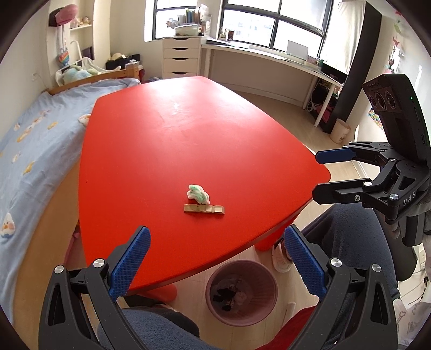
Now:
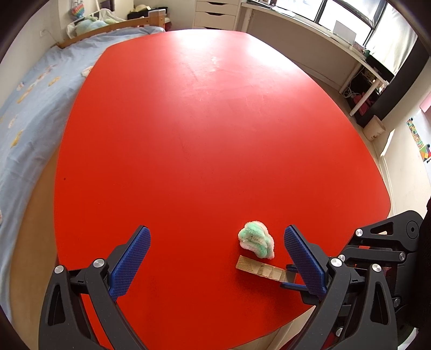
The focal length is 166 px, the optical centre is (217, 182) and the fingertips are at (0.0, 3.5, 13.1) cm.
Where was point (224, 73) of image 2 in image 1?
[181, 114]
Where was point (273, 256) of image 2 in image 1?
[208, 202]
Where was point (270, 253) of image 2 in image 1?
[206, 201]
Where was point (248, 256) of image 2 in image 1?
[192, 203]
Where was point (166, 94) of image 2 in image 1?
[144, 133]
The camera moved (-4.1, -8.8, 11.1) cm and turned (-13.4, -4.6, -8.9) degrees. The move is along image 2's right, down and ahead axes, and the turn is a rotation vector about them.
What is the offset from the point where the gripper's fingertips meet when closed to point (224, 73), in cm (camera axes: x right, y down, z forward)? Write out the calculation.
Match in image 1: (181, 114)
Lens distortion: too large to triangulate
Depth by eye: about 25.0 cm
Right of the camera: about 1.3 cm
Down from the camera: about -19.4 cm
From the fingertips = (right, down, depth) - fingertips = (1.3, -19.4, 25.0) - (0.0, 3.5, 13.1) = (1.3, -22.9, 11.9) cm
Between the fingers? no
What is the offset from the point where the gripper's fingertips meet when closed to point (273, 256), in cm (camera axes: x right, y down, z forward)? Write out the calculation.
Match in image 1: (208, 202)
Lens distortion: too large to triangulate
Depth by eye: about 12.8 cm
Right of the camera: about 4.8 cm
Down from the camera: about 6.4 cm
From the fingertips = (right, down, depth) - fingertips = (4.8, 6.4, 12.8) - (0.0, 3.5, 13.1) = (4.8, 2.9, -0.3) cm
Between the fingers? no
